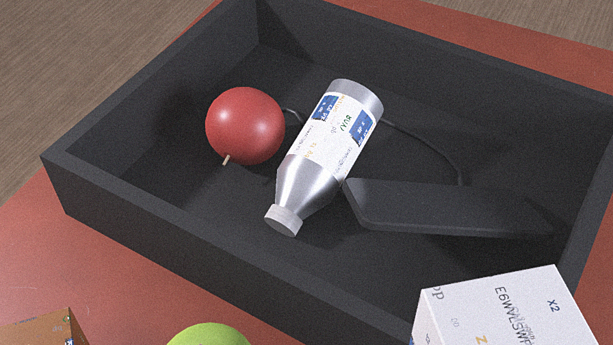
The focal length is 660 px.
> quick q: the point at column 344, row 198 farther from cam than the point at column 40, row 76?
Nope.
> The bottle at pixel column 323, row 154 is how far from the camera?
Approximately 0.541 m.
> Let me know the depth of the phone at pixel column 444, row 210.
Approximately 0.518 m.
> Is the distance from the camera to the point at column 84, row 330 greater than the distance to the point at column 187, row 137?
Nope.
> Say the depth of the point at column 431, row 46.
Approximately 0.614 m.
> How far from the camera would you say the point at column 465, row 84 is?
Approximately 0.622 m.
